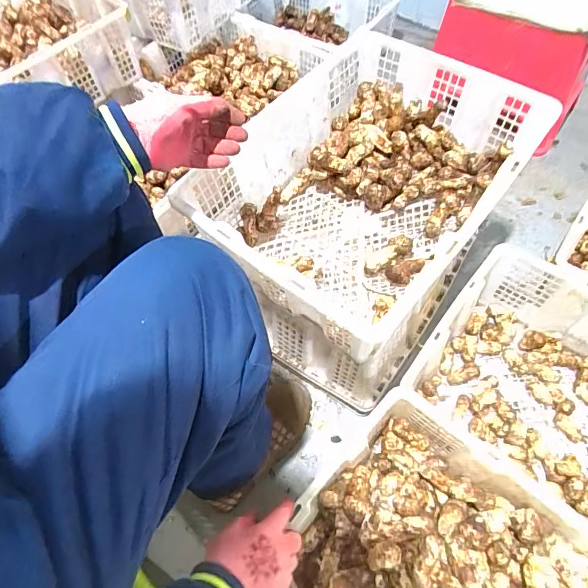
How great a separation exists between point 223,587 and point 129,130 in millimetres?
461

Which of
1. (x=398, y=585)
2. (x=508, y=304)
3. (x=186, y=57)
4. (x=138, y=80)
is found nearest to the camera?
(x=398, y=585)

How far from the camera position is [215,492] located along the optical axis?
1.913 feet

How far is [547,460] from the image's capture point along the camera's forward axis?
696 mm

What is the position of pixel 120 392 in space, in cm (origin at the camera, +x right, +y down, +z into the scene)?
(-13.1, 7.5, 31.1)

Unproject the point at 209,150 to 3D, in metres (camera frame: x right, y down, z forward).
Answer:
(-0.101, -0.172, 0.492)

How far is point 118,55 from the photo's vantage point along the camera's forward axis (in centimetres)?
97.1

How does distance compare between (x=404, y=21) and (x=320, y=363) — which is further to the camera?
(x=404, y=21)

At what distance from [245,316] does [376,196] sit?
39.8cm

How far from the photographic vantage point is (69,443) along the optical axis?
0.973ft

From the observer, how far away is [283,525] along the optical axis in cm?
50.2

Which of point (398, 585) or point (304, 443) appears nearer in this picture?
point (398, 585)

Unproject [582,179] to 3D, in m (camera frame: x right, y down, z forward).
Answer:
(0.715, -0.285, 1.021)

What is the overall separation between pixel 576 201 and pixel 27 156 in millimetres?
1090

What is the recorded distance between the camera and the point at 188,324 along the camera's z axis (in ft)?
1.111

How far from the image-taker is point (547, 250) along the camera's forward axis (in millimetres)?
932

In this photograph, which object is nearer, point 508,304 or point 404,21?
point 508,304

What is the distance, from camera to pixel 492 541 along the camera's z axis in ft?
1.856

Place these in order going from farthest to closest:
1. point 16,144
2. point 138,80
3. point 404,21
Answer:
1. point 404,21
2. point 138,80
3. point 16,144

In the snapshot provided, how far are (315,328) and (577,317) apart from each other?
484 mm

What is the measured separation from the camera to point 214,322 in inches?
14.02

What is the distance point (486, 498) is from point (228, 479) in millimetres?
366

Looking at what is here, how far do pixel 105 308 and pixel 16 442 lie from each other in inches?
4.52
